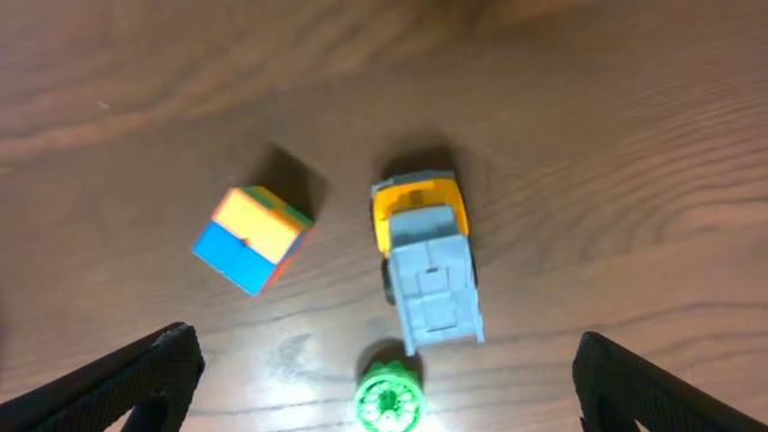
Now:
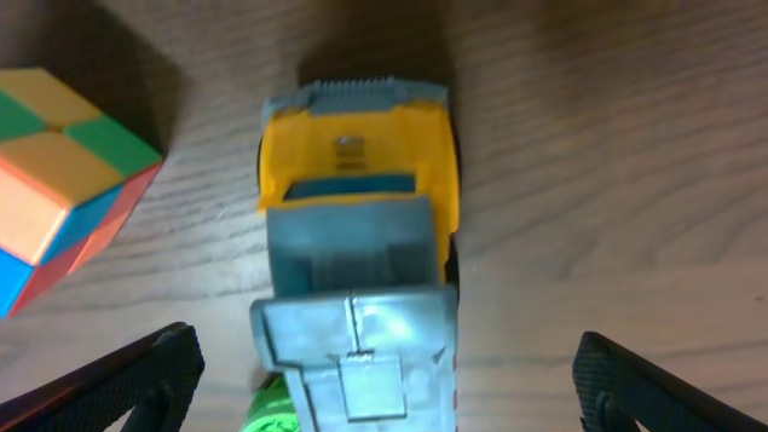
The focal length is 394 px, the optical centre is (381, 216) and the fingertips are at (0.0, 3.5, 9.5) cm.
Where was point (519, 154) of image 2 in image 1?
[497, 203]
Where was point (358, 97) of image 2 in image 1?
[415, 177]
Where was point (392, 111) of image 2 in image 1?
[430, 180]
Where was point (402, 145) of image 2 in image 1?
[437, 194]
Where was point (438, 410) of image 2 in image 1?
[473, 323]
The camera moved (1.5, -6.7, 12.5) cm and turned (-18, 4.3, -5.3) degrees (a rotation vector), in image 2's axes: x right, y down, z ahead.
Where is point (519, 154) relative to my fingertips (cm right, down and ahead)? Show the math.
In image 1: (497, 203)
Lens distortion: small
Without the rotation = (497, 203) rotated by (18, -4.3, 5.3) degrees = (478, 85)
Shift in y = 85 − 154 = -69 px
Pixels from centre = 85 − 216 = -131 px
Depth = (focal length × move down − pixels from centre × move ahead) / shift = (394 × (-6.7) − (-131) × 12.5) / (-69) = (-2639.8 − (-1637.5)) / (-69) = -1002.3 / (-69) = 14.5 cm
Right of the camera = (x − centre x) × depth / focal length = (519 − 381) × 14.5 / 394 = 5.1 cm
Down from the camera = (y − centre y) × depth / focal length = (154 − 216) × 14.5 / 394 = -2.3 cm
Offset = (right, down, depth) − fingertips = (5.1, -2.3, 14.5) − (0.0, 3.5, 9.5) = (5.1, -5.8, 5.0) cm
Would the fingertips close on that exact spot? no
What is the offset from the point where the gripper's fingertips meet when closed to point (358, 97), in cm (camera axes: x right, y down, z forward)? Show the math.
In image 1: (415, 177)
Lens distortion: small
Without the rotation = (415, 177) rotated by (18, -4.3, 5.3) degrees = (397, 46)
Shift in y = 46 − 97 = -51 px
Pixels from centre = 46 − 216 = -170 px
Depth = (focal length × move down − pixels from centre × move ahead) / shift = (394 × (-6.7) − (-170) × 12.5) / (-51) = (-2639.8 − (-2125)) / (-51) = -514.8 / (-51) = 10.1 cm
Right of the camera = (x − centre x) × depth / focal length = (358 − 381) × 10.1 / 394 = -0.6 cm
Down from the camera = (y − centre y) × depth / focal length = (97 − 216) × 10.1 / 394 = -3.1 cm
Offset = (right, down, depth) − fingertips = (-0.6, -3.1, 10.1) − (0.0, 3.5, 9.5) = (-0.6, -6.6, 0.6) cm
Would the fingertips close on that exact spot? no
